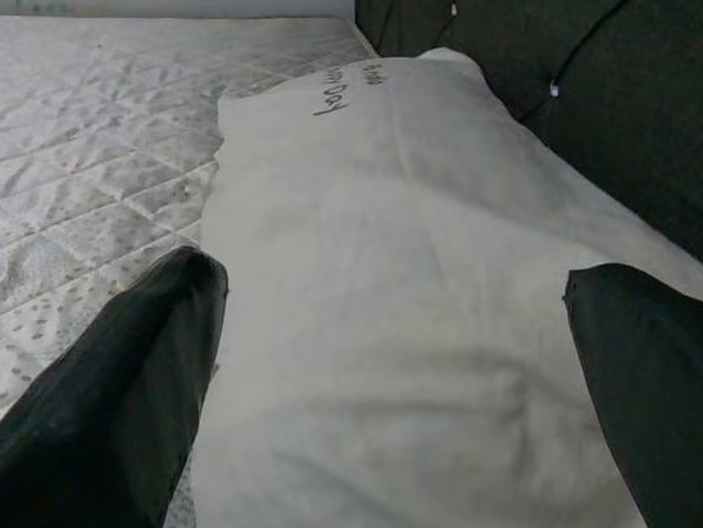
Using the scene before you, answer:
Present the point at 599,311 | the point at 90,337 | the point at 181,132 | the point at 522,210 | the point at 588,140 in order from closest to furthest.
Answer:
1. the point at 90,337
2. the point at 599,311
3. the point at 522,210
4. the point at 588,140
5. the point at 181,132

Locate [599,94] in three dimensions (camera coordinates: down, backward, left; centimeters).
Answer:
(-13.5, -41.2, -19.8)

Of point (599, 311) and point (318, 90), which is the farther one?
point (318, 90)

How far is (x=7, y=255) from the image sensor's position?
531 mm

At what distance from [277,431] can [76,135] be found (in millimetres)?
663

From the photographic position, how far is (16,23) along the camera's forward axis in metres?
1.179

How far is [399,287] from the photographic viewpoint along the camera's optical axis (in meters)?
0.288

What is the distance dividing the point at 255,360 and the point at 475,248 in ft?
0.452

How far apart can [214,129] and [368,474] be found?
658 mm

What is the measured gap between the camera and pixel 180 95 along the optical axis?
2.907 ft

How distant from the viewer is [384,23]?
1.032 metres

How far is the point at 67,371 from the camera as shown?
0.063 metres

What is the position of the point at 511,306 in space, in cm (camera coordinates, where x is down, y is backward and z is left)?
(2.1, -26.4, -8.1)

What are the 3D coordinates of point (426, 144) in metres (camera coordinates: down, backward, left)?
(-0.088, -0.383, -0.055)

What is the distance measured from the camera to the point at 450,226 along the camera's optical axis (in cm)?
30.4

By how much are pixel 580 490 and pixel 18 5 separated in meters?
1.527

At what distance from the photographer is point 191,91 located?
90.3 centimetres

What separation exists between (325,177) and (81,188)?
0.411 meters

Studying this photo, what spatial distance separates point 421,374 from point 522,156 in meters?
0.215

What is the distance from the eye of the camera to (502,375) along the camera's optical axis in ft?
0.816

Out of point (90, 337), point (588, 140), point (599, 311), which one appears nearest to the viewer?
point (90, 337)

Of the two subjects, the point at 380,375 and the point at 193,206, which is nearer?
the point at 380,375

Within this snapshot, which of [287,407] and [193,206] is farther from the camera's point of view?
[193,206]
